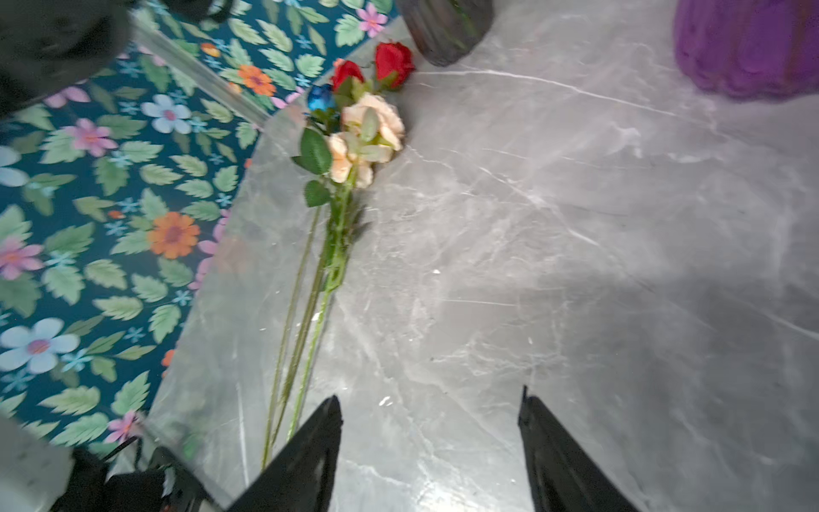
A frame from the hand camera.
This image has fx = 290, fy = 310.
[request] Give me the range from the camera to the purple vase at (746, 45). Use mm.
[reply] 156 millimeters
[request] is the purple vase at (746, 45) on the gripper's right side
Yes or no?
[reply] yes
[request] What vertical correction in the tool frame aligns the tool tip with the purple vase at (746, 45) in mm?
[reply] up: 110 millimeters
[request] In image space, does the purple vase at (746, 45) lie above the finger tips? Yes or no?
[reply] yes
